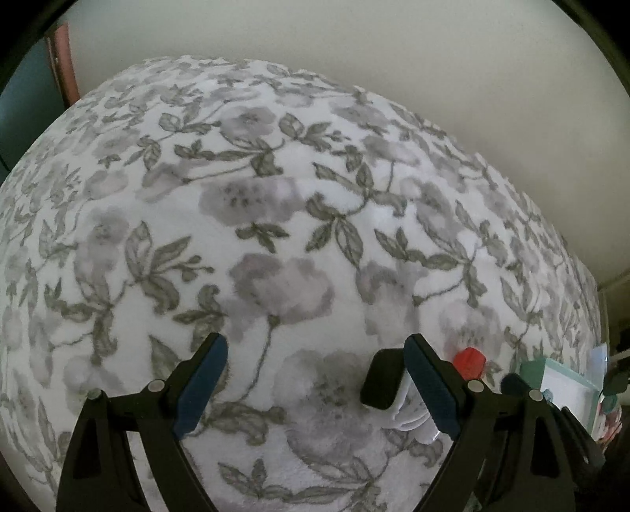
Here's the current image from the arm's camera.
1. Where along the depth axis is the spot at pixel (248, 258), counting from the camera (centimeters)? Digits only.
15.5
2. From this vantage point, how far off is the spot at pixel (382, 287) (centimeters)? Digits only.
16.3
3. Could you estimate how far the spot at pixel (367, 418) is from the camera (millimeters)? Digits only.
127
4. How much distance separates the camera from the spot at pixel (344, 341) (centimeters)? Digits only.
14.4
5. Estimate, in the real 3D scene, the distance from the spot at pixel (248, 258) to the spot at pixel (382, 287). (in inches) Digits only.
3.7
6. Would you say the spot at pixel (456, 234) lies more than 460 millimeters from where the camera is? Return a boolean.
False
